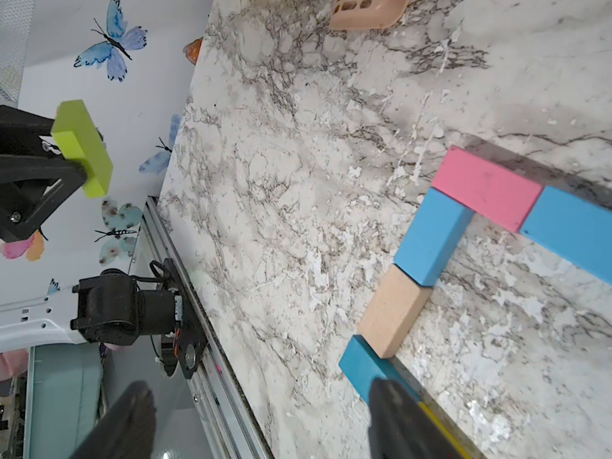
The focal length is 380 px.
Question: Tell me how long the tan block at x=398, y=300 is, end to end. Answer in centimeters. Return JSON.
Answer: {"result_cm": 5.8}

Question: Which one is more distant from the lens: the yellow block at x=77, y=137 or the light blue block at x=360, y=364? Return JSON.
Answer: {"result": "light blue block"}

